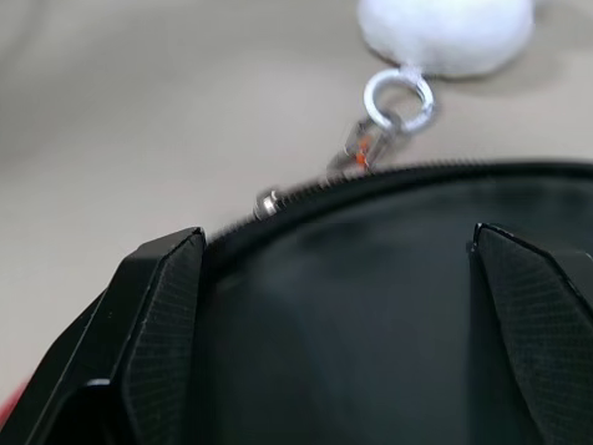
Input: The surface at [182, 334] is how far from the camera? Roughly is fine.
Output: 80 mm
Input: Is the surface at [454, 220] in front of the surface at [355, 167], as seen from the camera? True or false?
Output: True
Input: Tell me if the surface at [151, 373] is beyond 100 mm from the camera. True or false?
Output: False
Input: From the camera's point of view, is the surface at [535, 248] more than 50 mm away? True or false?
Output: True
Input: Range to the surface at [496, 210]? Roughly is fine.
Output: 109 mm
